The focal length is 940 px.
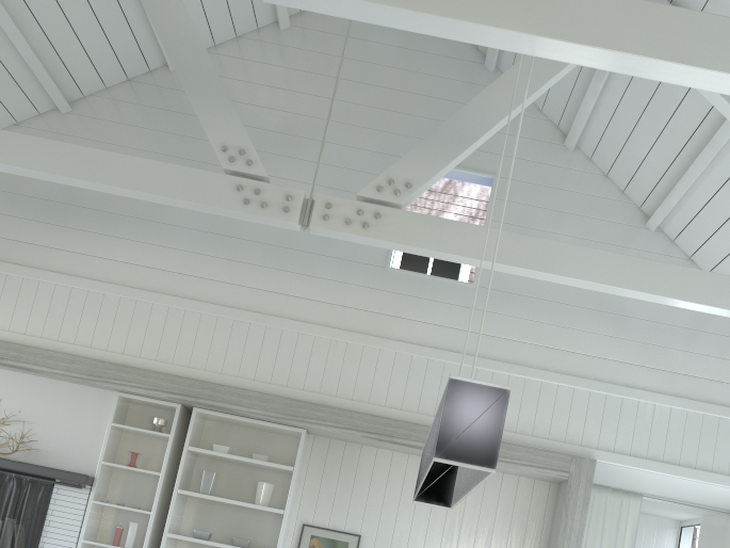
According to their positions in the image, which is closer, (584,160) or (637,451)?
(637,451)

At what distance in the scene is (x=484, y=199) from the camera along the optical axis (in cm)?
1182

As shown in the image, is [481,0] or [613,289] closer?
[481,0]

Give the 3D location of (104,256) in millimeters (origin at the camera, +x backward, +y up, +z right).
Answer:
(-8005, 130, -2147)

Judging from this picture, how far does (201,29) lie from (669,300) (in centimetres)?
472

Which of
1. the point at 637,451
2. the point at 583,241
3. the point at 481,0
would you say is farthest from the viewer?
the point at 583,241

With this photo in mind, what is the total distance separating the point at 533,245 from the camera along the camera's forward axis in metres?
5.56

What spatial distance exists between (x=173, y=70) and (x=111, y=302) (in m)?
2.09

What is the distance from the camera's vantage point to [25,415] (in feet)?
25.3

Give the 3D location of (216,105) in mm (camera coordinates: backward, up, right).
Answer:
(-5846, 981, -872)

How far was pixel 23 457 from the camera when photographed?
7606 mm

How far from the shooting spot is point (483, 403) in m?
2.94

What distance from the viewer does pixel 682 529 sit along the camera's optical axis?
10171 millimetres

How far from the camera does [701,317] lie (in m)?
7.77

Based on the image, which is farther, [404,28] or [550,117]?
[550,117]

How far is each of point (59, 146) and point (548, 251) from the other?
293 cm

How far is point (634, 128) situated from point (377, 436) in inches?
122

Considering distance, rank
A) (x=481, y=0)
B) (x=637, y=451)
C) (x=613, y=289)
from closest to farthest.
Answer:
(x=481, y=0)
(x=613, y=289)
(x=637, y=451)

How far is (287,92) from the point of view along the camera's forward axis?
27.7ft

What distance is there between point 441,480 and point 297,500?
3.23m

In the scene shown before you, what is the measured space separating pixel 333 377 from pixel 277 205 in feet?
7.80

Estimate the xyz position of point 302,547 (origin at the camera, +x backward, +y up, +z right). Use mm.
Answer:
(-7562, -2245, -528)

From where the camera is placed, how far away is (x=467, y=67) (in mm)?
8477
